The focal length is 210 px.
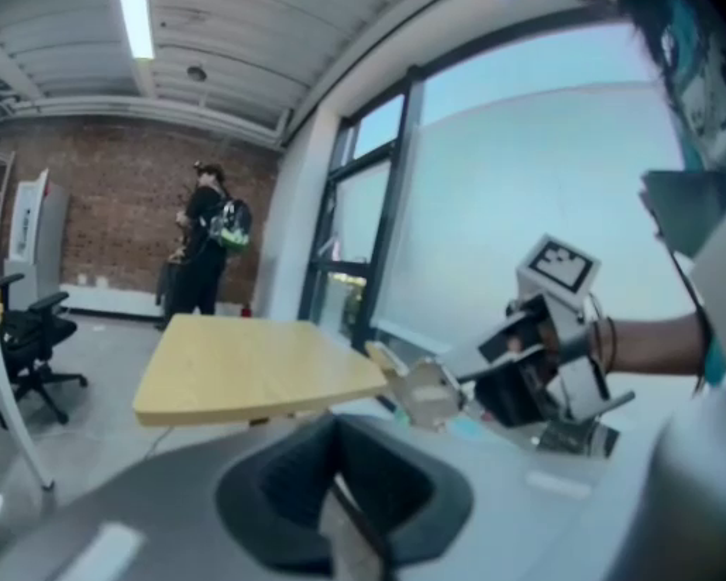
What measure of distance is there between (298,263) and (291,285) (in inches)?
8.80

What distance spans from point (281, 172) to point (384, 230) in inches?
84.70

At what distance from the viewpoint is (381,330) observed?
128.4 cm

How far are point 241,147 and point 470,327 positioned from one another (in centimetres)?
325.9

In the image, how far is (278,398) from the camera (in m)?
0.354

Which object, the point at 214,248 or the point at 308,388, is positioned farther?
the point at 214,248

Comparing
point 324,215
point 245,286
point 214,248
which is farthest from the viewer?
point 245,286

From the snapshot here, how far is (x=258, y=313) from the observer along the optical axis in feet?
7.578

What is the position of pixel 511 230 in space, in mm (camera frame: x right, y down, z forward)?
(622, -256, 808)

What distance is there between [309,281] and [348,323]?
0.615 metres

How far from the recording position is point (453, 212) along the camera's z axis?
1.033 meters

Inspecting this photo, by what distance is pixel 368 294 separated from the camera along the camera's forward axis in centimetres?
124.2

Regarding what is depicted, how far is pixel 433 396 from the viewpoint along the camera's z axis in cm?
18.3

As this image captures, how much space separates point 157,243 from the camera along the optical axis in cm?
186.8

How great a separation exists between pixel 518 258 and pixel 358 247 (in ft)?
3.634

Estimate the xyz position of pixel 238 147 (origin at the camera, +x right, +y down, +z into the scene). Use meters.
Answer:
(-1.582, -1.964, 2.278)

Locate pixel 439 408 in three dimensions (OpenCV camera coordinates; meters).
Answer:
(0.074, 0.109, 0.179)

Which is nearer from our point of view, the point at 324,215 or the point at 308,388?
the point at 308,388

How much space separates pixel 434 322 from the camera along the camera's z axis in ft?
3.422

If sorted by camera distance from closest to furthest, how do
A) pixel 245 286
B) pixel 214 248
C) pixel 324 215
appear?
pixel 214 248
pixel 324 215
pixel 245 286

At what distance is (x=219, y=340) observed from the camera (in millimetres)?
541

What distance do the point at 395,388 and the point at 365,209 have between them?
1.594 meters
